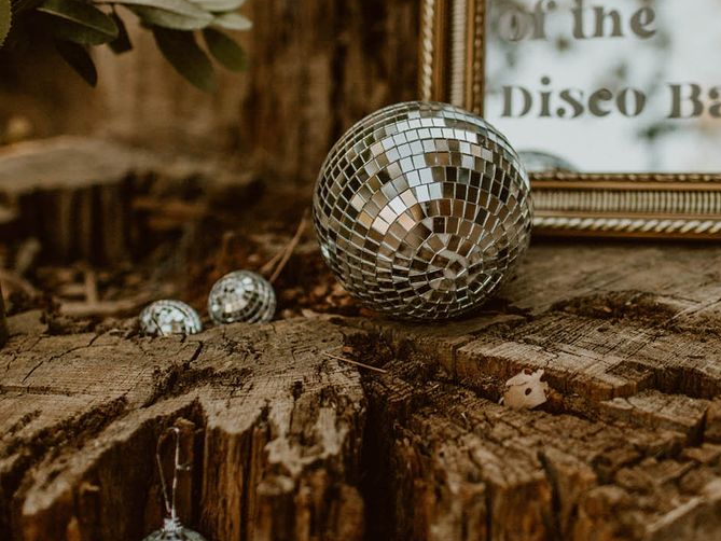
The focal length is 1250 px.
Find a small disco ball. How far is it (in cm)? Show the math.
Location: (421, 210)
Opposite edges: (378, 309), (465, 111)
Span in pixels = sqrt((465 - 378)^2 + (309 - 111)^2) = 216 px
True span ≈ 9.9 cm
Distance from the camera = focal length * true span / span in pixels = 1250 * 9.9 / 216 = 57.3 cm
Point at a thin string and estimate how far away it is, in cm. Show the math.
Location: (175, 471)
Opposite edges: (169, 517), (170, 427)
Span in pixels = sqrt((170 - 169)^2 + (517 - 427)^2) = 90 px
True span ≈ 3.9 cm
Distance from the camera = focal length * true span / span in pixels = 1250 * 3.9 / 90 = 54.2 cm
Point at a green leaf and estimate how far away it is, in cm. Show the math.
Location: (167, 11)
Opposite edges: (115, 0), (211, 22)
Span in pixels = sqrt((211 - 115)^2 + (22 - 0)^2) = 98 px
True span ≈ 5.3 cm
Distance from the camera = focal length * true span / span in pixels = 1250 * 5.3 / 98 = 67.6 cm
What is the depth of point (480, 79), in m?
0.750
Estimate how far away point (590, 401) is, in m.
0.528
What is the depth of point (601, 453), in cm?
49.2
